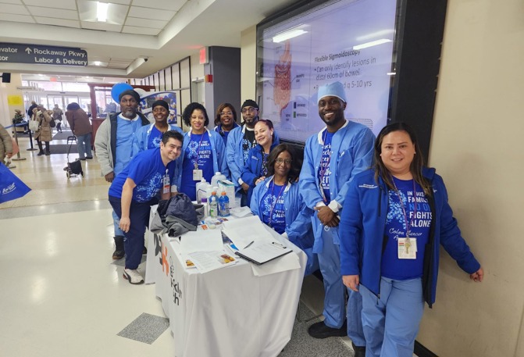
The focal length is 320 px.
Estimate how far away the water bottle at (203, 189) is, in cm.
241.8
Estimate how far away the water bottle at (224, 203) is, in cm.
225.8
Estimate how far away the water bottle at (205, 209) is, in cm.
225.2
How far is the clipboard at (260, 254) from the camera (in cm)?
172.6
